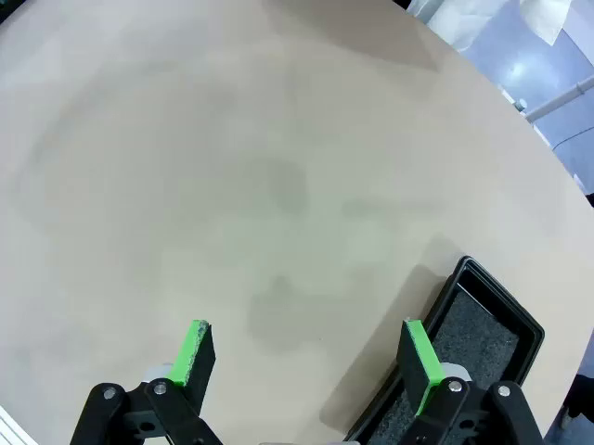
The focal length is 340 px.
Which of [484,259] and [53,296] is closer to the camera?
[53,296]

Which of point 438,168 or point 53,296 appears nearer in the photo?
point 53,296

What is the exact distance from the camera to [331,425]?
9.49 inches

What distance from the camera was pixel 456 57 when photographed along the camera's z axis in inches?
12.68

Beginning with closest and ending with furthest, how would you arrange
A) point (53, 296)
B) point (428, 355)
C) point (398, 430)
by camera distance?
point (428, 355) < point (53, 296) < point (398, 430)

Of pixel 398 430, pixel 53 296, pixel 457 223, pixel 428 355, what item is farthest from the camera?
pixel 457 223

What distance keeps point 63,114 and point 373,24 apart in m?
0.325

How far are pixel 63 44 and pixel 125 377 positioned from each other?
0.328 m

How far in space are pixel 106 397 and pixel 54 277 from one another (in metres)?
0.200

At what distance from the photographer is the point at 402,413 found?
0.241m

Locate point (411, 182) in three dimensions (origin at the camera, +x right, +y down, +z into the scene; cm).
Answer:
(10.1, -4.2, 28.4)

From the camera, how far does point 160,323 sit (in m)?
0.232

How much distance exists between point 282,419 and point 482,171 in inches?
11.68

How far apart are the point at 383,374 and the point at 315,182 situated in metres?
0.170

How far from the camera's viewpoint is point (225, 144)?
0.855ft

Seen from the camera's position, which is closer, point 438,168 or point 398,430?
point 398,430

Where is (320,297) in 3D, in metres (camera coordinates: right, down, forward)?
(0.018, 0.053, 0.256)

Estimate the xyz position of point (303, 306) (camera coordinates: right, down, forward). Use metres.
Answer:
(0.005, 0.059, 0.252)

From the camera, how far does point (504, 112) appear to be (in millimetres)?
323

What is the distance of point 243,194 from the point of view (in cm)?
25.7

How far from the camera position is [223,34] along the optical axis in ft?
0.903

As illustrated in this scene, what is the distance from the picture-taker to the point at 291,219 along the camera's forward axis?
0.856ft
